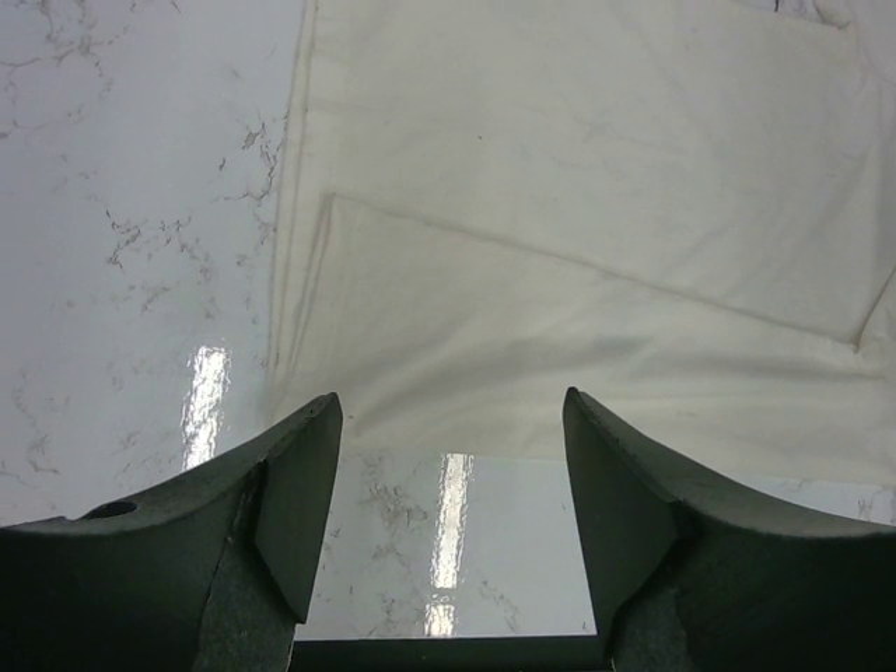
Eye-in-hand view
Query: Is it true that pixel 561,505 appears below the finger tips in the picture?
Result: yes
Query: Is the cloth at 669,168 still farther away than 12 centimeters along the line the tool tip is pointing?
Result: yes
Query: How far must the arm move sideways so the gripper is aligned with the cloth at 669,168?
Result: 15.5 centimeters right
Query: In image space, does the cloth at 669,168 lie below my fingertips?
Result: no
